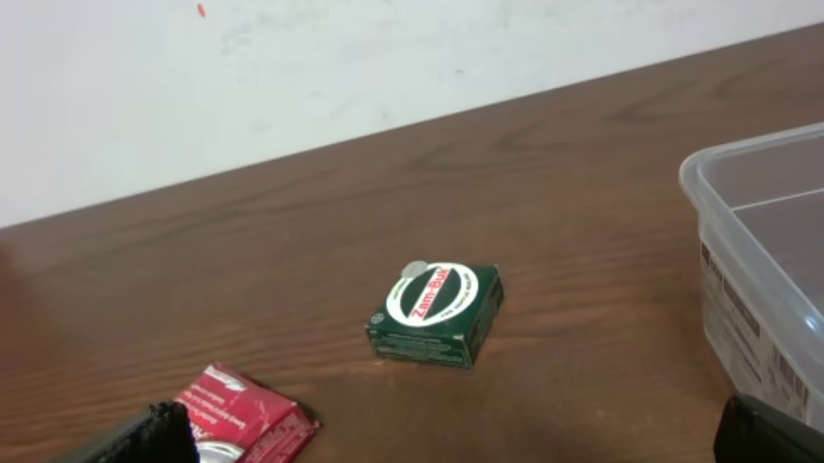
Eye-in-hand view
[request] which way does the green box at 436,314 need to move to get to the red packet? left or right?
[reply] Left.
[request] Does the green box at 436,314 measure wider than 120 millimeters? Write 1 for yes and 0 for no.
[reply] 0
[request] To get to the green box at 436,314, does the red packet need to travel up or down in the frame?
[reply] Up.
